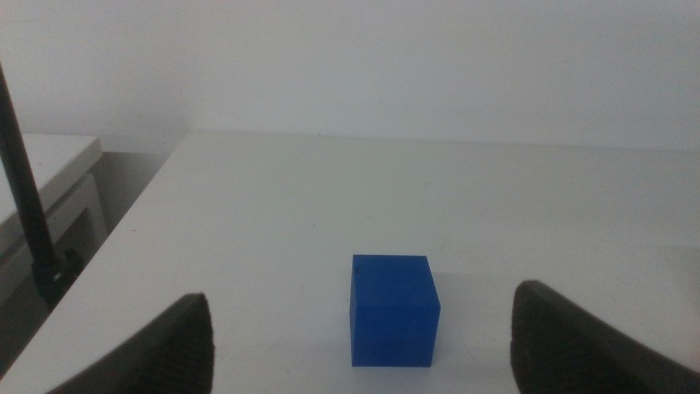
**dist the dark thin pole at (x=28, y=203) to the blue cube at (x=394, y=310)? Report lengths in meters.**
roughly 0.345 metres

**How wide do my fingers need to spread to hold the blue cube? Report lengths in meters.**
roughly 0.053 metres

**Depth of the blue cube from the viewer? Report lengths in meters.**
roughly 0.286 metres

